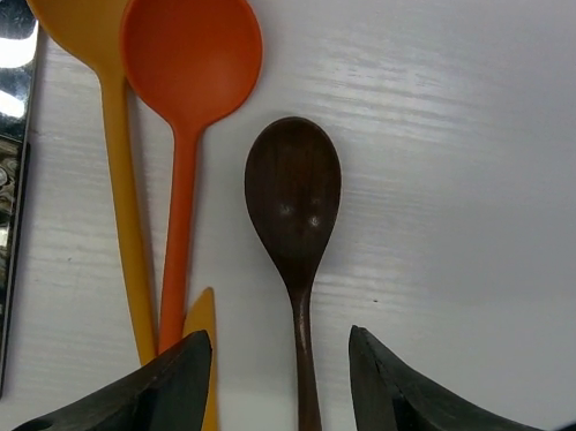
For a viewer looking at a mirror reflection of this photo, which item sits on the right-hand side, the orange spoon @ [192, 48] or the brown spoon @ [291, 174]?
The orange spoon.
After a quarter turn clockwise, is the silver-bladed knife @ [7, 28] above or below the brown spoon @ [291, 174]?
Above.
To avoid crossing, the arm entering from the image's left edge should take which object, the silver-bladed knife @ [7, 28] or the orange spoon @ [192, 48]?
The silver-bladed knife.
